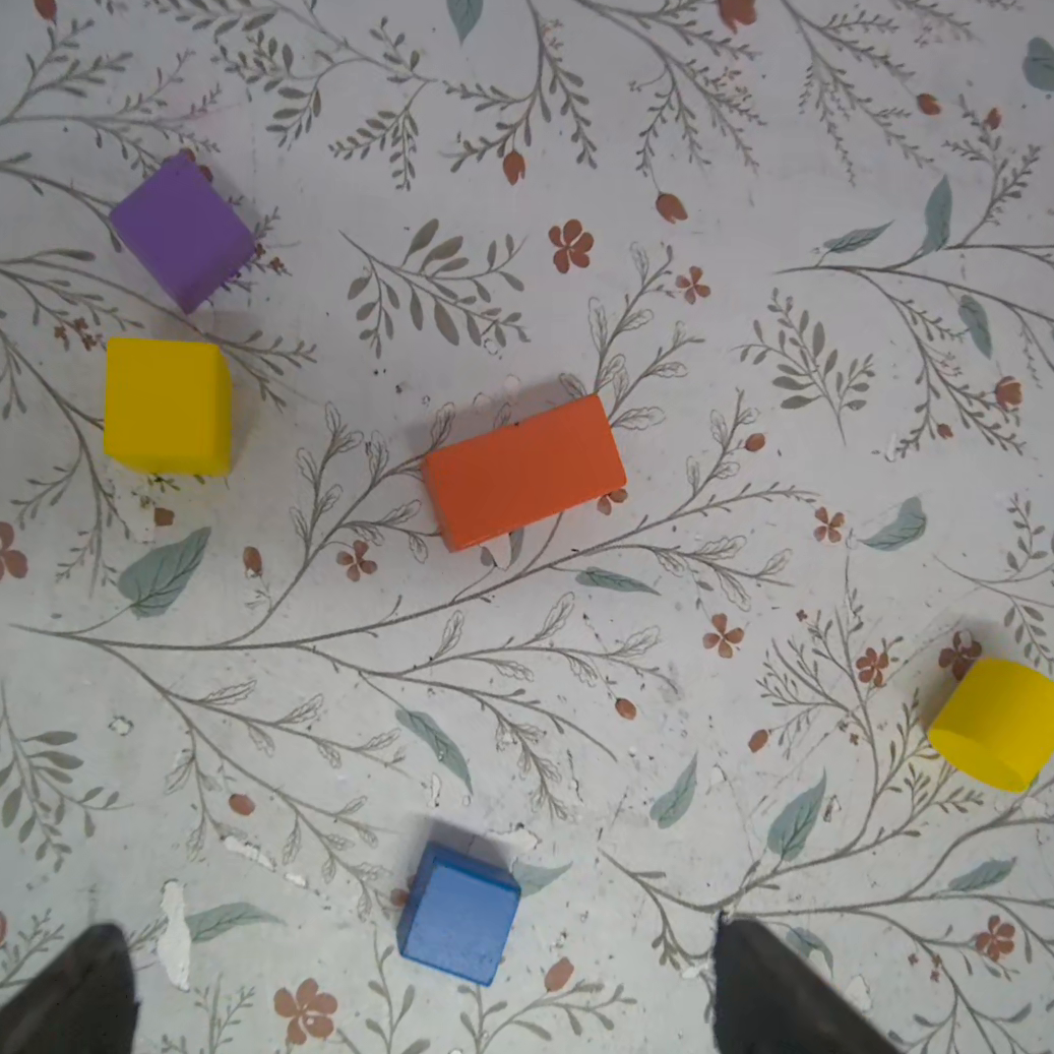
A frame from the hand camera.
1. Hey, how would you shift the yellow cylinder at column 1006, row 718 so it ends up where the blue cube at column 457, row 917 is? Use the camera's left/right, up/down and forward/back.
a) left by 18.0 centimetres / down by 5.3 centimetres / back by 1.5 centimetres
b) right by 18.0 centimetres / up by 5.3 centimetres / back by 1.5 centimetres
c) left by 18.0 centimetres / up by 5.3 centimetres / back by 1.5 centimetres
d) right by 18.0 centimetres / down by 5.3 centimetres / back by 1.5 centimetres
a
2. which way does the yellow cube at column 166, row 421 need to move to get to the yellow cylinder at column 1006, row 718? left or right?
a) right
b) left
a
3. right or left: where does the purple block at column 179, row 227 have to go to get to the yellow cylinder at column 1006, row 718?
a) left
b) right
b
4. The blue cube at column 457, row 917 doesn't move. Which direction in the frame, up or down, does the yellow cube at column 166, row 421 have to travel to reach it?
a) up
b) down
b
5. With the gripper camera view in mind, would the blue cube at column 457, row 917 be narrower than 5 centimetres?
a) Yes
b) No
a
6. So the gripper opens to 1 centimetre. Is the yellow cube at column 166, row 421 too wide for it?
a) No
b) Yes
b
7. To place the yellow cylinder at column 1006, row 718 at the purple block at column 179, row 227, would a person move it down or up in the picture?
a) up
b) down
a
